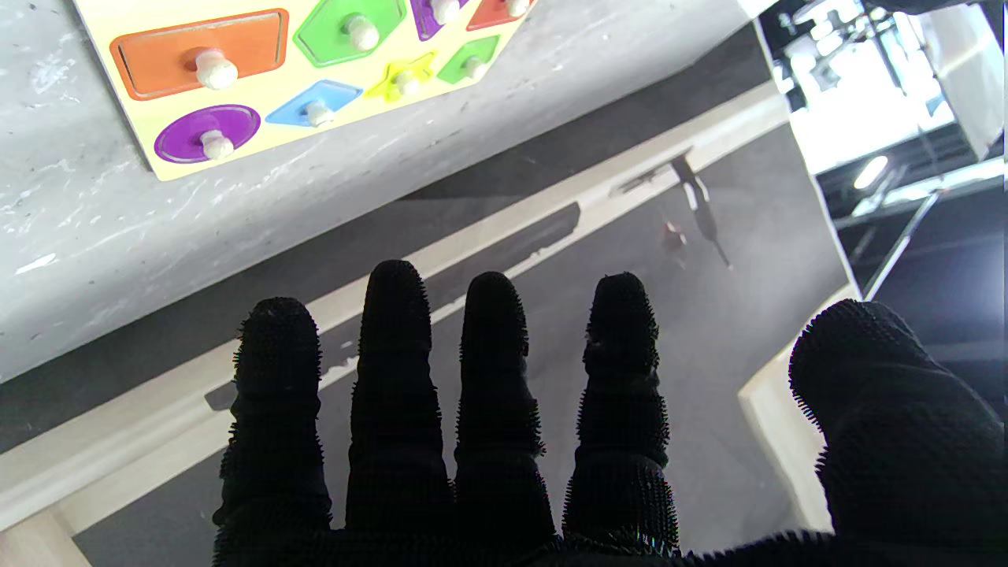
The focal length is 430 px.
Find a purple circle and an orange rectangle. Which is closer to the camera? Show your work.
Purple circle: at (232, 119), depth ≈ 20.6 cm
Orange rectangle: at (155, 53), depth ≈ 14.7 cm
Depths: 14.7 < 20.6
Closer: orange rectangle
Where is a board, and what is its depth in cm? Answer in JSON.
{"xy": [246, 46], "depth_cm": 16.6}
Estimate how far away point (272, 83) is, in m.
0.20
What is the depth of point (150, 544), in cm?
41.7
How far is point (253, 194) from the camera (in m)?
0.32
